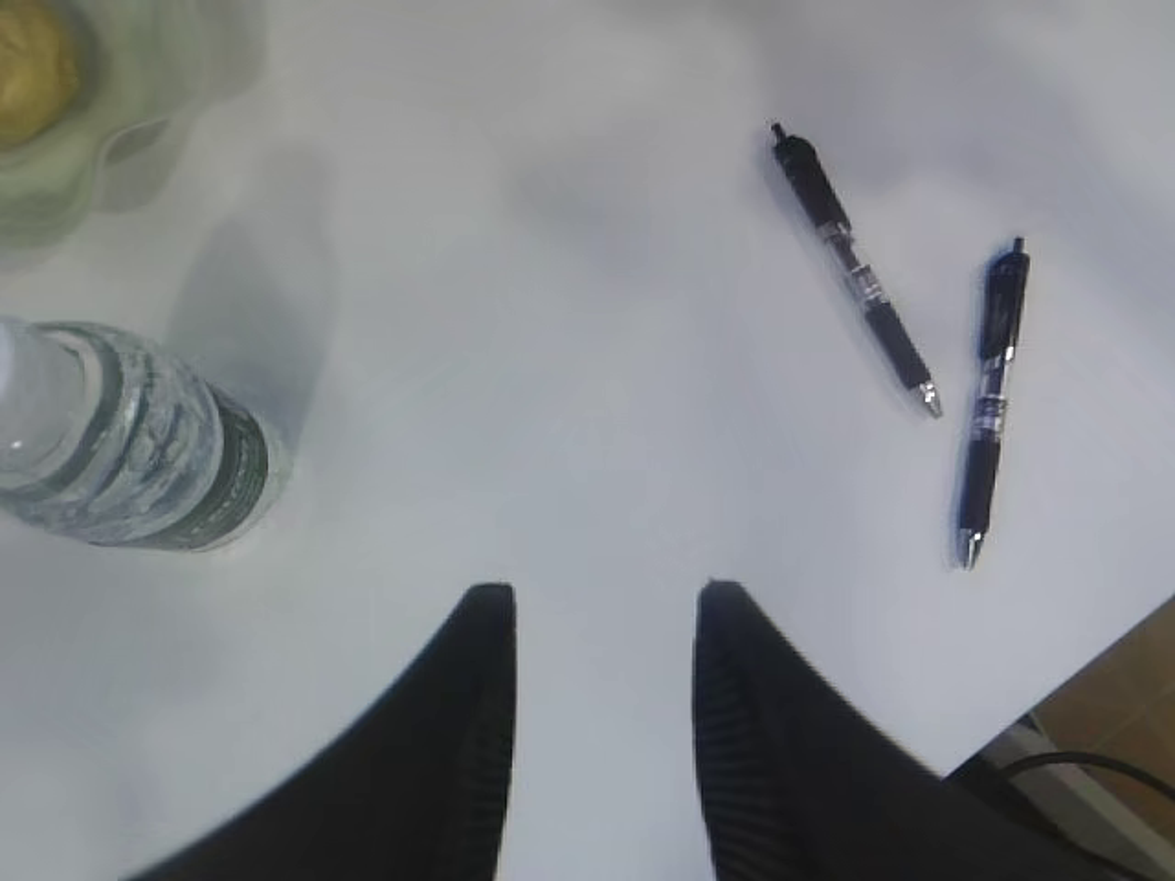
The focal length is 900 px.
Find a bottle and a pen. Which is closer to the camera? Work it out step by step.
Bottle: at (123, 450), depth ≈ 24.2 cm
Pen: at (797, 156), depth ≈ 40.3 cm
Compare the depths: 24.2 < 40.3
Closer: bottle
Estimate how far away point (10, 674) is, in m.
0.34
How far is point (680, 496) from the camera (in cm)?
37.8
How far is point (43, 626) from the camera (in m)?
0.35
